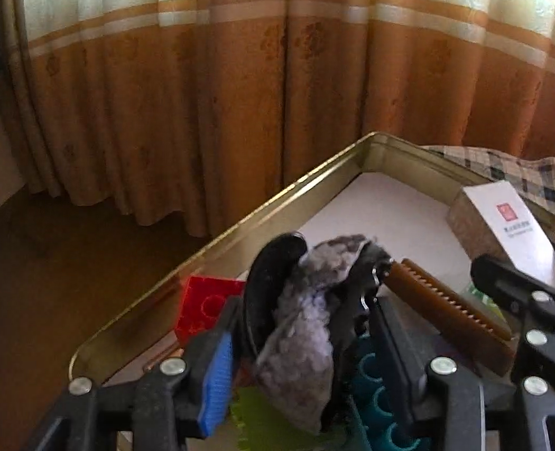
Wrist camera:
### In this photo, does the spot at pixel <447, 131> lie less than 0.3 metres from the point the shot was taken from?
No.

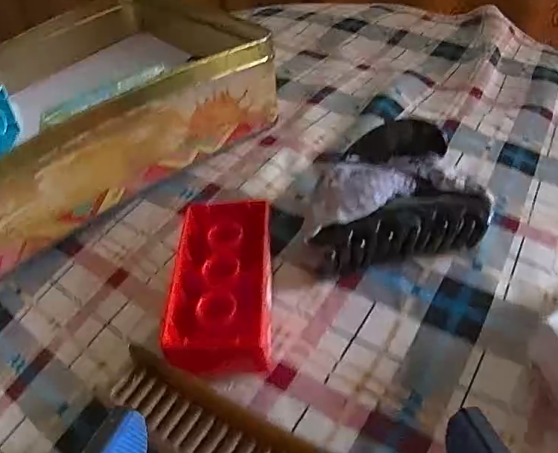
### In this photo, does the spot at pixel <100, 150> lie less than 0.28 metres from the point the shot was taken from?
Yes.

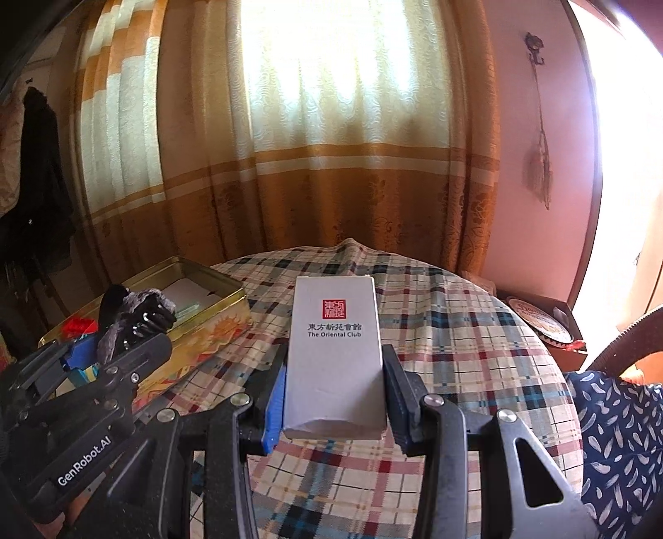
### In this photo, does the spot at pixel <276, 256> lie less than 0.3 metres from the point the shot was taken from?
No.

